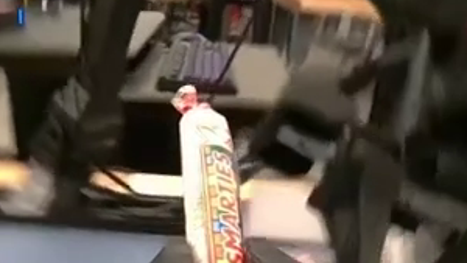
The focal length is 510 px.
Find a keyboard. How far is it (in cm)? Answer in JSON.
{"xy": [195, 59], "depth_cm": 115.8}
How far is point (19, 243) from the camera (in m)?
0.581
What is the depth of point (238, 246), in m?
0.106
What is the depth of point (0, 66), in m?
0.969
